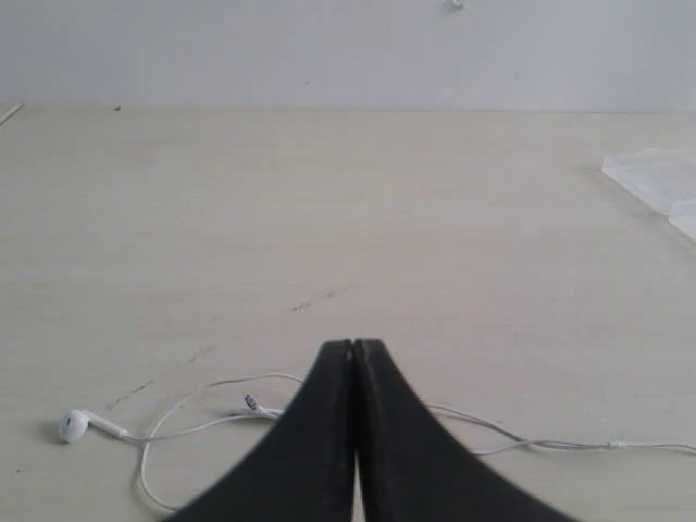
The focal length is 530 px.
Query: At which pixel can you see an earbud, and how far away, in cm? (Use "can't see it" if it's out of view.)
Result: (75, 425), 29.4 centimetres
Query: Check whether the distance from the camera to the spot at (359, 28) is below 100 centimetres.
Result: yes
